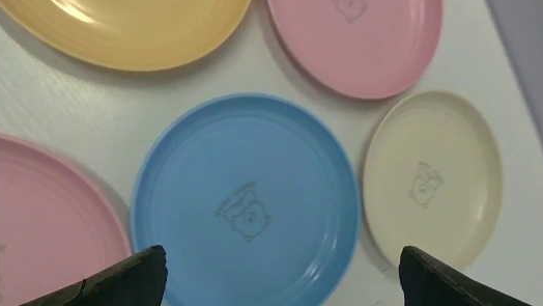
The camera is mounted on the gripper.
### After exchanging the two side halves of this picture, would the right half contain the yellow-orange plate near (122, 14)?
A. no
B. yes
B

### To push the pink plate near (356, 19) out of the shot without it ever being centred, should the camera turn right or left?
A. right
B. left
B

